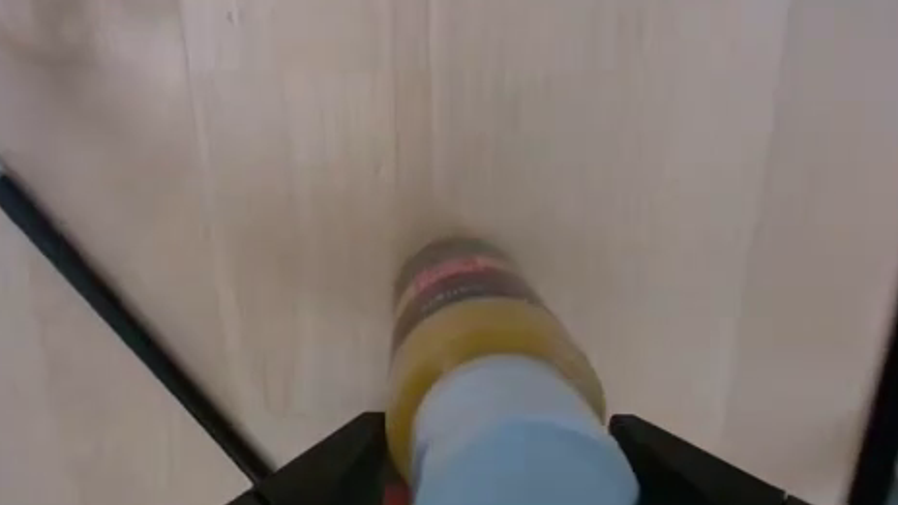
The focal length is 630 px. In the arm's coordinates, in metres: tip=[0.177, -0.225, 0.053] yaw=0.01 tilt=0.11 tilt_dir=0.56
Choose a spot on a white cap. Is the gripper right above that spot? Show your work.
White cap: at (523, 476)
Going straight down, the gripper lands at: (495, 440)
Offset right in the image ~ -0.004 m
Offset up in the image ~ 0.013 m, ignoring height (the point only appears below the landing spot because of the viewpoint)
Image right, in the arm's axes = (cos(yaw), sin(yaw)) = (cos(0.01), sin(0.01)) = (1.000, 0.010)
Image up, in the arm's axes = (-sin(yaw), cos(yaw)) = (-0.010, 1.000)
Move = offset right * image right + offset up * image up = -0.004 * (1.000, 0.010) + 0.013 * (-0.010, 1.000) = (-0.004, 0.013) m
Target = tip + move = (0.177, -0.225) + (-0.004, 0.013) = (0.173, -0.212) m
Distance to move = sqrt((-0.004)**2 + 0.013**2) = 0.014 m
Lined up (within 0.02 m)? 0.014 < 0.02, so yes
